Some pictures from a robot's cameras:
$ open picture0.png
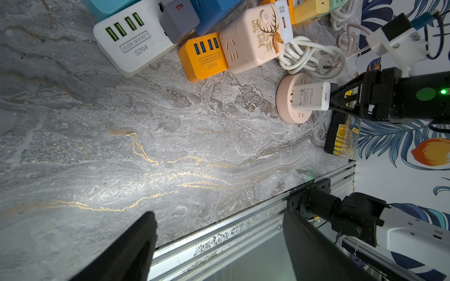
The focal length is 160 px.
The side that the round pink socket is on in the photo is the right.
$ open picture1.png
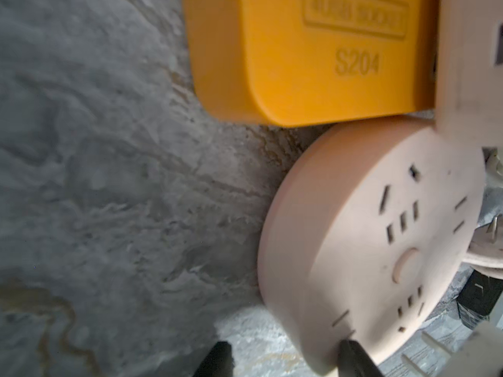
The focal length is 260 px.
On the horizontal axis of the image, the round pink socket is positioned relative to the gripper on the right.
